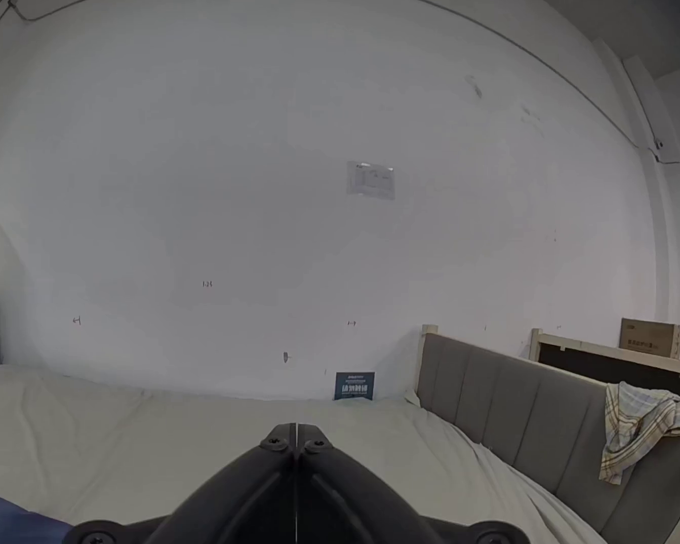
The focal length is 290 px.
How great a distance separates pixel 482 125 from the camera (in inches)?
58.70

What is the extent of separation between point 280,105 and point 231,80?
0.293 meters

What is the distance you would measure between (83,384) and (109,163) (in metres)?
1.001

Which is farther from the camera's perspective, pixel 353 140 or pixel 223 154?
pixel 353 140

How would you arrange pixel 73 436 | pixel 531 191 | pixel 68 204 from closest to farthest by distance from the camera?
pixel 73 436 < pixel 68 204 < pixel 531 191

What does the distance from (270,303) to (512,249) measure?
52.56 inches

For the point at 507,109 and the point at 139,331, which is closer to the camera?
the point at 139,331

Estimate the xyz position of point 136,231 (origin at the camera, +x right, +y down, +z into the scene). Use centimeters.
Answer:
(-85.0, -19.8, 100.8)

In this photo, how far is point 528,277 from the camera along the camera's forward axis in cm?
149.6

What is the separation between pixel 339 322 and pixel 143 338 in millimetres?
846

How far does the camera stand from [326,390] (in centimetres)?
116.3

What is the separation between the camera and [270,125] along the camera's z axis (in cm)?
118.1

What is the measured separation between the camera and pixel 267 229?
1.150 m

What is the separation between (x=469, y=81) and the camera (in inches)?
59.30

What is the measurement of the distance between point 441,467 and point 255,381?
0.791 meters

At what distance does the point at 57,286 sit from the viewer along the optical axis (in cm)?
88.2

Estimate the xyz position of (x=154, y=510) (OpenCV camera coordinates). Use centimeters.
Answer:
(-34.0, 45.3, 33.3)

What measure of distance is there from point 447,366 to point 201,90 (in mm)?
1607

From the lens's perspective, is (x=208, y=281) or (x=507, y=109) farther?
(x=507, y=109)

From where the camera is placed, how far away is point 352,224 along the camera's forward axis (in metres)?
1.241

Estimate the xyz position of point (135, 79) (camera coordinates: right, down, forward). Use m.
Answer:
(-0.985, -1.051, 1.020)

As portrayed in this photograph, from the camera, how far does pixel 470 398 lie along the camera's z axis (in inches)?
31.69

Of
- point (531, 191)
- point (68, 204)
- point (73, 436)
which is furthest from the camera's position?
point (531, 191)
